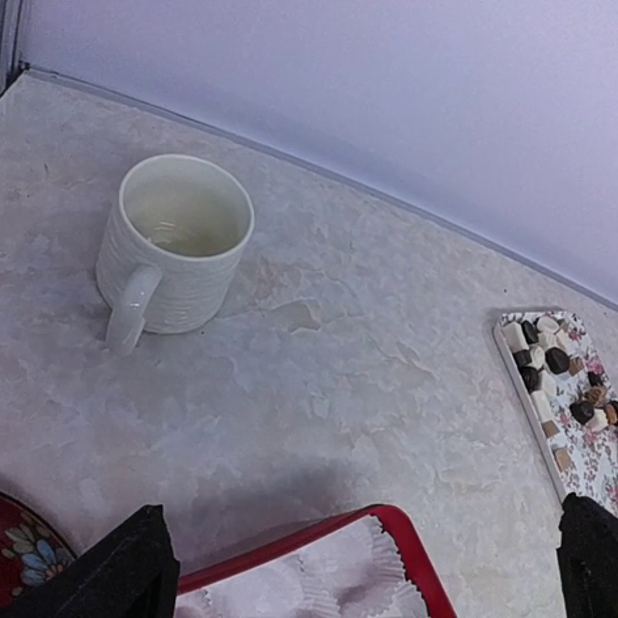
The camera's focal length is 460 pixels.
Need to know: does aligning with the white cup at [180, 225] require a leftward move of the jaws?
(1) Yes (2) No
1

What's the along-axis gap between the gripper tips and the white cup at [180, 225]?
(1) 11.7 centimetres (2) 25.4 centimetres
2

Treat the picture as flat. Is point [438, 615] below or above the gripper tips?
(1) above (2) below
2

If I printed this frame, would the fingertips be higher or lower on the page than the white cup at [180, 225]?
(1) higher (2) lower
2

